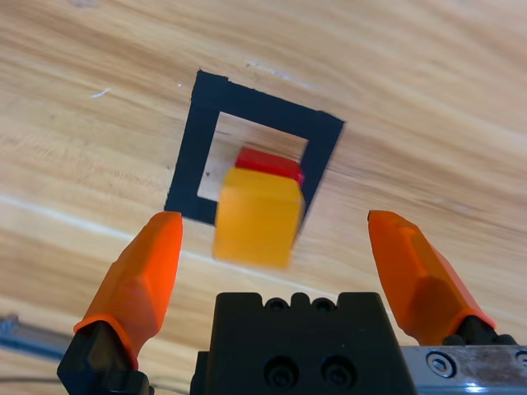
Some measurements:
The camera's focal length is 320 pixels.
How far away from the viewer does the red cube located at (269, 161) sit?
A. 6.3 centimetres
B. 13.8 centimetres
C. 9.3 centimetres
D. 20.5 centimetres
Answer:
D
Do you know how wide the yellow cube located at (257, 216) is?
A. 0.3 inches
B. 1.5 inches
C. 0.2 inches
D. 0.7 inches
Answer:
B
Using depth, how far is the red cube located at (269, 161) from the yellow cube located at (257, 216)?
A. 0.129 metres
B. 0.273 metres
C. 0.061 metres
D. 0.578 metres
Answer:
C
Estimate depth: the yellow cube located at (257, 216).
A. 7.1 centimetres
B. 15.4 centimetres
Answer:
B
